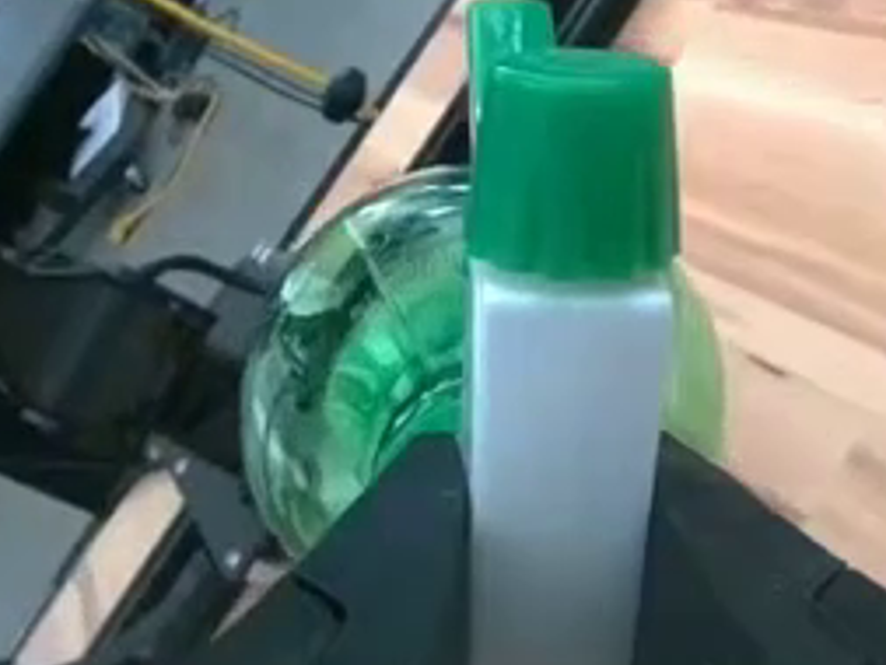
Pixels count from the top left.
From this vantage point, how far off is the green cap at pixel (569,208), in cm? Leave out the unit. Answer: 8.1
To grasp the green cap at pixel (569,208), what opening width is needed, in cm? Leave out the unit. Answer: 1.5
